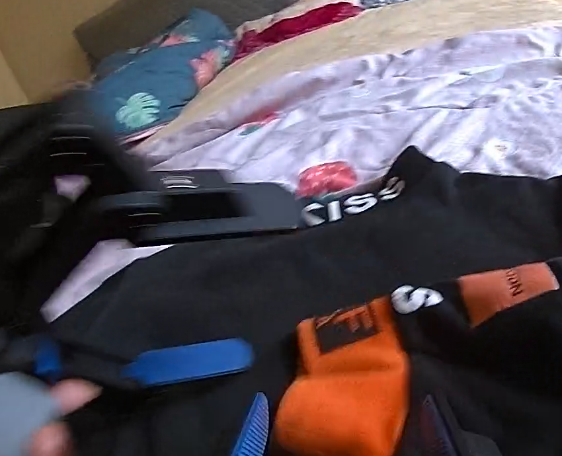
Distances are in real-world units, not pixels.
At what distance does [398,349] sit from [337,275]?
0.237 feet

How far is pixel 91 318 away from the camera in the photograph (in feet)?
1.024

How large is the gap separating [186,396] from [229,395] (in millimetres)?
26

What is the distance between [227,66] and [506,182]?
144.7 centimetres

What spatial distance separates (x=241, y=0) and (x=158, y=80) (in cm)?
100.0

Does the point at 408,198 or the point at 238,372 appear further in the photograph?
the point at 408,198

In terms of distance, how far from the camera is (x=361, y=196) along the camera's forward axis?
0.931ft

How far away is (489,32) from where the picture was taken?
0.486 metres

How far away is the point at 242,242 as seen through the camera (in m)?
0.296

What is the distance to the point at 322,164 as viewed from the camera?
37.5cm

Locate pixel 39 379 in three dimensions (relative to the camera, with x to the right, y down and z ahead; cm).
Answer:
(-10.5, 5.7, 14.1)

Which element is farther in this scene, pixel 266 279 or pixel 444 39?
pixel 444 39

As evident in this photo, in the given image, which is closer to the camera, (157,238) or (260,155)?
(157,238)

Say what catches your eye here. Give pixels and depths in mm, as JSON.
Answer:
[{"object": "orange cuff", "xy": [348, 396], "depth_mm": 148}, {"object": "pink sheet", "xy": [514, 92], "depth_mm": 362}]

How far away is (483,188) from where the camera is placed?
23.7 cm

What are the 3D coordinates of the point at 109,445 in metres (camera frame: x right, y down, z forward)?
(-0.106, 0.120, 0.199)

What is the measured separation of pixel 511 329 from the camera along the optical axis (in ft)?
0.446

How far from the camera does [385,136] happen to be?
1.250 feet
